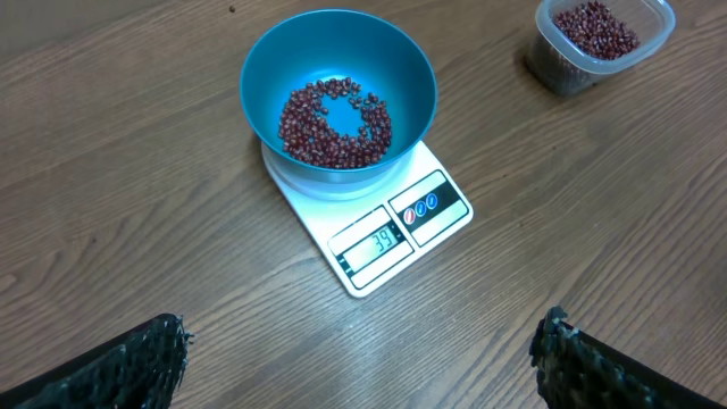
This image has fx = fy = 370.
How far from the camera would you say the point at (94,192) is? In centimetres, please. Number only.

36.2

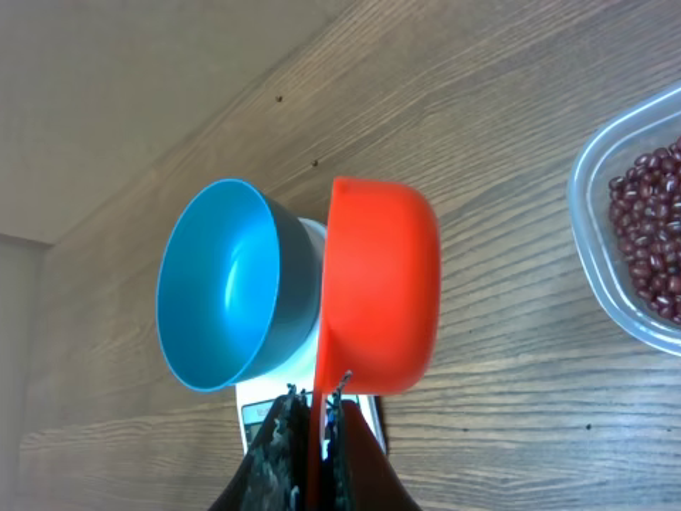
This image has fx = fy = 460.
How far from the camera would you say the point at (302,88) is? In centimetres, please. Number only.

49.4

